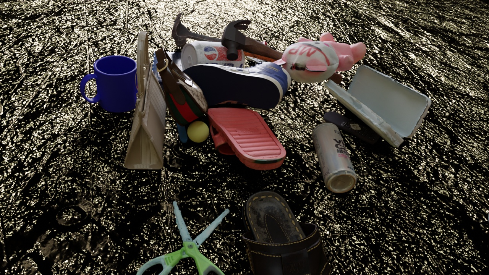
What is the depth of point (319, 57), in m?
0.752
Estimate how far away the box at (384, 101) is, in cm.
73.0
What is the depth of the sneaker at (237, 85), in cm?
74.5
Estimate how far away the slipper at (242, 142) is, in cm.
63.0
